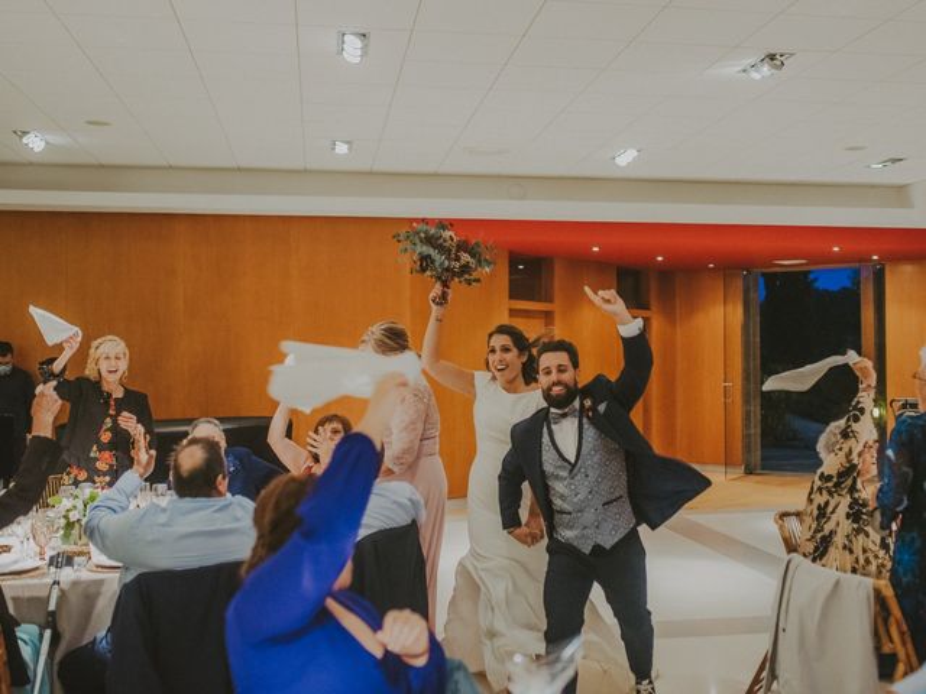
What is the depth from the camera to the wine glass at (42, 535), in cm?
345.1
